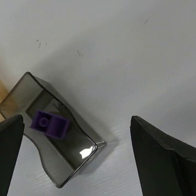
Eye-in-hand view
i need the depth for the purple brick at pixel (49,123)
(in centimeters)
32.4 cm
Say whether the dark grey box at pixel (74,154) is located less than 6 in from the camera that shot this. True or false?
False
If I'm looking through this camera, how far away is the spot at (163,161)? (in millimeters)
90 mm
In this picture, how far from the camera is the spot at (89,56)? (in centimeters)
36.1 cm
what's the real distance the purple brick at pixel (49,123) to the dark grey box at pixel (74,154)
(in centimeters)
6.7 cm
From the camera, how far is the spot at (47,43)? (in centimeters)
39.0 cm
